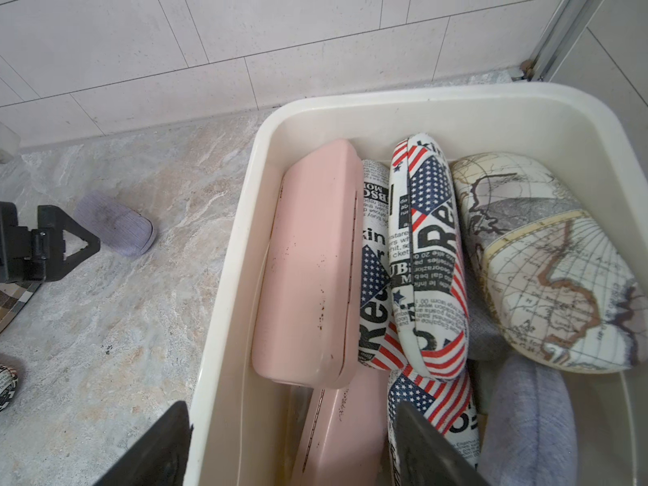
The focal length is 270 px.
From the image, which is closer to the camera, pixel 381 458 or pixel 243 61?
pixel 381 458

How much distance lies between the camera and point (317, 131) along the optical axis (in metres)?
0.238

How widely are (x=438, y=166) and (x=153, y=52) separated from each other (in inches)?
18.44

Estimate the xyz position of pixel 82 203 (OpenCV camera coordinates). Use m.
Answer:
(-0.397, -0.062, 0.401)

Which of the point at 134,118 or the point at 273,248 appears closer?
the point at 273,248

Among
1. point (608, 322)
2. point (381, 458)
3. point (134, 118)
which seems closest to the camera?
point (608, 322)

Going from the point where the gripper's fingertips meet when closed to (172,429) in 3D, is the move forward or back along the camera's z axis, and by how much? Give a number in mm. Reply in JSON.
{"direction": "back", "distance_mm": 19}

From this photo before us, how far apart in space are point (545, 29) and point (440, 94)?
1.261 ft

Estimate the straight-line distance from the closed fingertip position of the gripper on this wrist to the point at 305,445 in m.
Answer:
0.153

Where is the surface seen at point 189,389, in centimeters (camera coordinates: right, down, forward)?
(-16.0, 16.2, 29.7)

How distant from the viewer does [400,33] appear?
0.452m

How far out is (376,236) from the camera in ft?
0.667

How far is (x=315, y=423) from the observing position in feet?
0.690

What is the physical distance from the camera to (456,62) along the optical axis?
1.642 ft

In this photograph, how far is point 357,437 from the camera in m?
0.210

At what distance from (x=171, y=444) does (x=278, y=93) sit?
523 millimetres

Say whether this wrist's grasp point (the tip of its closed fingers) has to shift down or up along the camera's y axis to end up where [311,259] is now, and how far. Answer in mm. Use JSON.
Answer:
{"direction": "up", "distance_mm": 45}

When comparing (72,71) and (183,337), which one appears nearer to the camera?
(183,337)

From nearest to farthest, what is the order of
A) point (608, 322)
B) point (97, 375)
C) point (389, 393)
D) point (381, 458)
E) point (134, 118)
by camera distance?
point (608, 322), point (389, 393), point (381, 458), point (97, 375), point (134, 118)

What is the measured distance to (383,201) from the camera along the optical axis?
0.221 m

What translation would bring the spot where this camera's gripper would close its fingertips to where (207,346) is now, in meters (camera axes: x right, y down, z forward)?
(-0.055, 0.000, 0.055)

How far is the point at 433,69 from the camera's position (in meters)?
0.504

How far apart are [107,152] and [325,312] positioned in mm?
581

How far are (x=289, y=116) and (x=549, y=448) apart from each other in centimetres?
24.3

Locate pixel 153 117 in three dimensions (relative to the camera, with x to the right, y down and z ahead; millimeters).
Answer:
(-328, -224, 494)

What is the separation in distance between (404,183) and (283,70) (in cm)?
37.8

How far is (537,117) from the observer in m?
0.219
